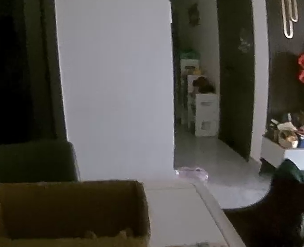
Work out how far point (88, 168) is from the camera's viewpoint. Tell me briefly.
Roughly 151 cm.

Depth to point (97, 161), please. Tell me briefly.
Roughly 151 cm from the viewpoint.

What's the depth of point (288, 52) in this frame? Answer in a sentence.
Point (288, 52) sits about 232 cm away.

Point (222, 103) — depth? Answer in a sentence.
Point (222, 103) sits about 353 cm away.

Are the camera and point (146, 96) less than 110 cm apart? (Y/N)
N

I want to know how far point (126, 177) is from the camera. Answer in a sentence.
The depth is 156 cm.

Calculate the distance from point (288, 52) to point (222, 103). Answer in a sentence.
The distance is about 134 cm.

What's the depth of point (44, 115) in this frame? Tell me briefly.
About 153 cm.

